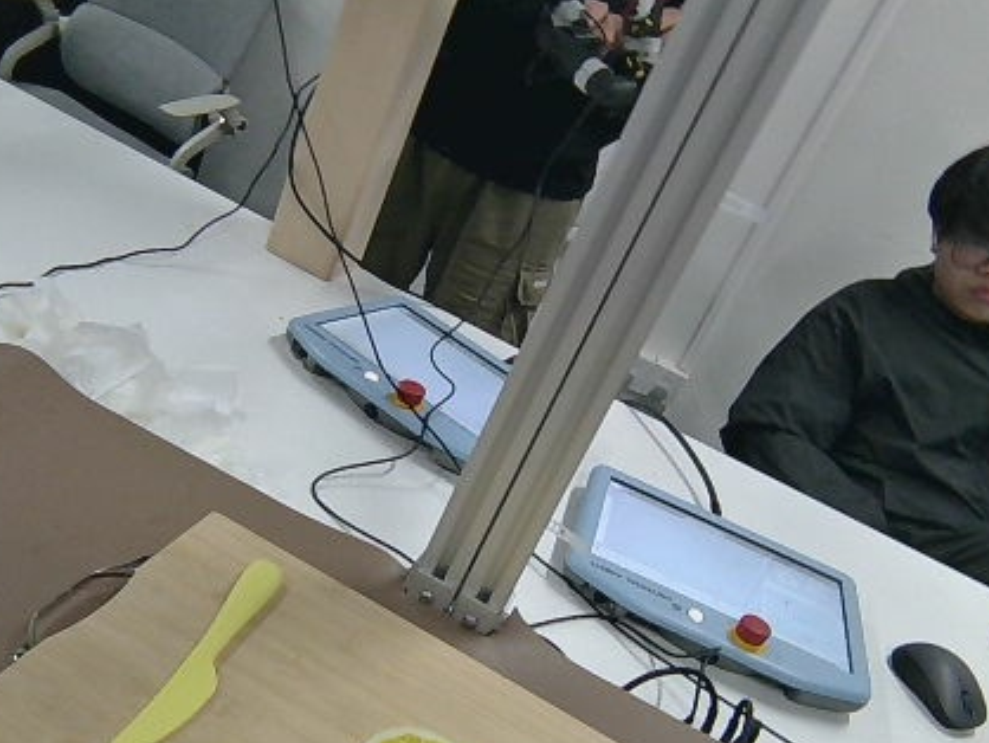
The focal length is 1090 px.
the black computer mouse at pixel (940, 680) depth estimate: 105 cm
